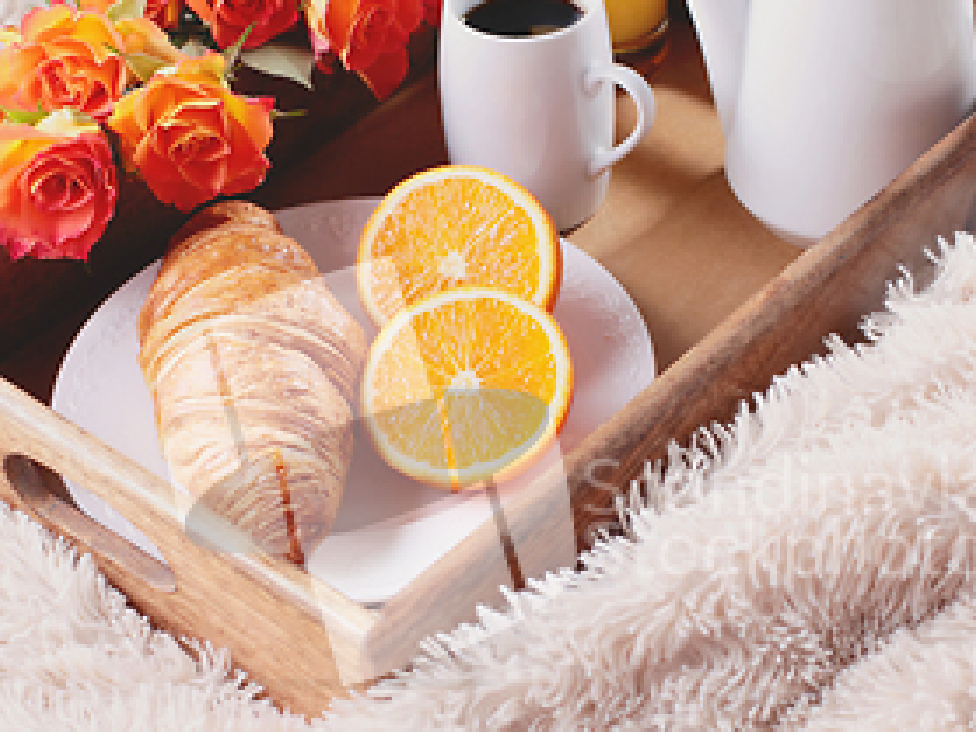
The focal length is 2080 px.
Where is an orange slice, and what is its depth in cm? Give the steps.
Location: (467, 387)
Endpoints: (369, 432), (564, 341)
Size in pixels = √((564 - 369)² + (432 - 341)²) = 215 px
Actual size ≈ 7.3 cm
Distance = focal length × actual size / size in pixels = 2080 × 7.3 / 215 = 70.6 cm
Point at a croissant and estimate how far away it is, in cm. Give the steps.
Location: (253, 376)
Endpoints: (215, 204), (295, 562)
Size in pixels = √((295 - 215)² + (562 - 204)²) = 367 px
Actual size ≈ 12.5 cm
Distance = focal length × actual size / size in pixels = 2080 × 12.5 / 367 = 70.8 cm
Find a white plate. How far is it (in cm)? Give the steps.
Location: (376, 495)
Endpoints: (61, 411), (641, 390)
Size in pixels = √((641 - 61)² + (411 - 390)²) = 580 px
Actual size ≈ 20.3 cm
Distance = focal length × actual size / size in pixels = 2080 × 20.3 / 580 = 72.8 cm
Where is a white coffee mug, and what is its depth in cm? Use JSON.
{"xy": [536, 82], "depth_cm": 76.5}
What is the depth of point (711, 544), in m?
0.624
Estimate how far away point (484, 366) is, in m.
0.701
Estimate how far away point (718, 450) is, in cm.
69.4
